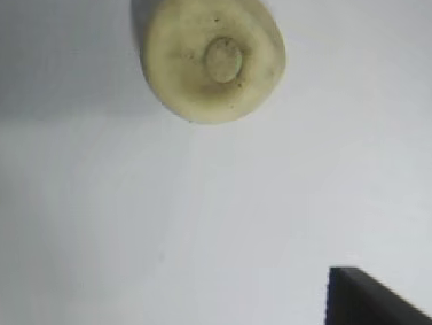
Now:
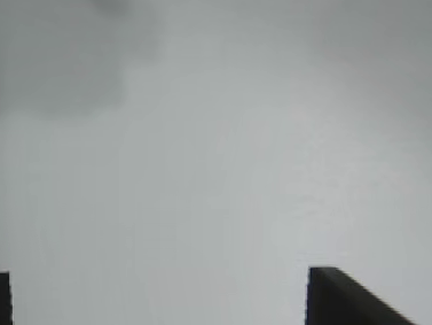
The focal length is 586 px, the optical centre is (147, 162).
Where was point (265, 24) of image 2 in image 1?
[431, 123]
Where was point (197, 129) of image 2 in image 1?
[345, 213]
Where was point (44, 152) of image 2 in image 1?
[191, 209]
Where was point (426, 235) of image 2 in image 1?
out of view
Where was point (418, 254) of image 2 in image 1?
out of view
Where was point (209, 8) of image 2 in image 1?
[378, 100]
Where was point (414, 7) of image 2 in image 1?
out of view
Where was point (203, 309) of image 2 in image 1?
out of view
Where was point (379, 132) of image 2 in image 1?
out of view
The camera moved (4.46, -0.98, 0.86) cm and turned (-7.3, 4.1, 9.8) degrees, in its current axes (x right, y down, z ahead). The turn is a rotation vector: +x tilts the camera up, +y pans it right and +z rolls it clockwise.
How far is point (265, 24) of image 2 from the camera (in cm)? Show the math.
Match in image 1: (431, 123)
Lens distortion: small
Without the rotation = (431, 123) rotated by (7.3, -4.1, -9.8) degrees = (370, 5)
Parallax in x = 370 - 265 = 105 px
Pixels from centre = 370 - 147 = 223 px
Depth = (focal length · move right - pixels from centre · move ahead) / parallax = (586 · 4.46 - 223 · 0.86) / 105 = (2613.56 - 191.78) / 105 = 2421.78 / 105 = 23.1 cm
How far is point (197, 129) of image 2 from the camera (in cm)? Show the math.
Match in image 1: (345, 213)
Lens distortion: small
Without the rotation = (345, 213) rotated by (7.3, -4.1, -9.8) degrees = (299, 108)
Parallax in x = 299 - 197 = 102 px
Pixels from centre = 299 - 147 = 152 px
Depth = (focal length · move right - pixels from centre · move ahead) / parallax = (586 · 4.46 - 152 · 0.86) / 102 = (2613.56 - 130.72) / 102 = 2482.84 / 102 = 24.3 cm
